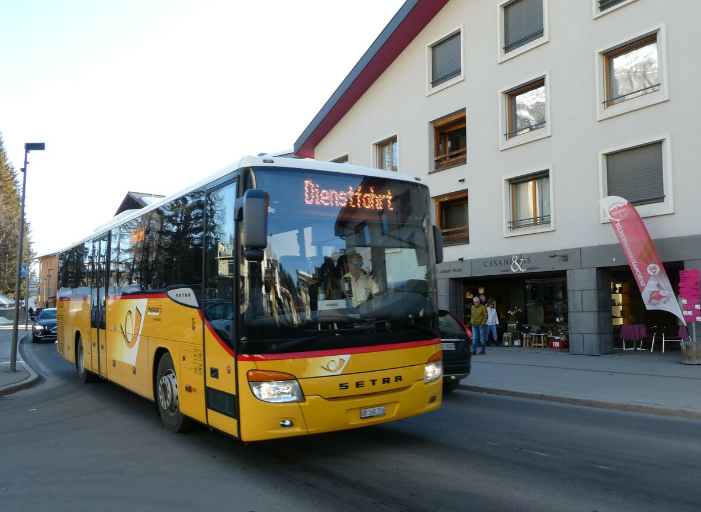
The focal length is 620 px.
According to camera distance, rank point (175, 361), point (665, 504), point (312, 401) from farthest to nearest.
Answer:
point (175, 361)
point (312, 401)
point (665, 504)

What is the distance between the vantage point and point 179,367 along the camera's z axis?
6979 mm

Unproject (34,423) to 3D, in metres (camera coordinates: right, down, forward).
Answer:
(-4.35, 2.30, 8.51)

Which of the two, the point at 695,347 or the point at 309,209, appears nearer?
the point at 309,209

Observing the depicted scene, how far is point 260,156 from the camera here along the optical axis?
19.5ft

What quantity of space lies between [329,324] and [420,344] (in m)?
1.12

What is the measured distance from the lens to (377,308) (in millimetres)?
6050

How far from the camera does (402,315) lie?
6218 millimetres

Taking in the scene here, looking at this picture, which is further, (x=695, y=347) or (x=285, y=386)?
(x=695, y=347)

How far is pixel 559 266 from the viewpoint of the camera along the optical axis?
60.7 feet

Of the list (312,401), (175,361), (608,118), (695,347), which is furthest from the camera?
(608,118)

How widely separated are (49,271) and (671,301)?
242 feet

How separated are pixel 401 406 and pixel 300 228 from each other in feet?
6.73

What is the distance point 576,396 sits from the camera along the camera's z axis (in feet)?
33.2

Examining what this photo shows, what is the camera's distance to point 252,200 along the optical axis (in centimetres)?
529

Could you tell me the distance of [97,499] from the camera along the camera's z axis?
5.06 m

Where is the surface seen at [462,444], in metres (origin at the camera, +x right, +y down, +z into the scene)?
(1.23, 2.08, 6.83)

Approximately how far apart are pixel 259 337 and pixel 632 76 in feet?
51.1

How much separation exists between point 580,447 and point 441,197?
17.3 metres

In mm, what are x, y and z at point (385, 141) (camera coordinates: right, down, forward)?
(1481, -4829, 26051)

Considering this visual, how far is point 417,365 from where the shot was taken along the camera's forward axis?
20.7 feet

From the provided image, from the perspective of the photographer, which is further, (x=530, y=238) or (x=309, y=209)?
(x=530, y=238)

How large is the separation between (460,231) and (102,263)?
1492cm
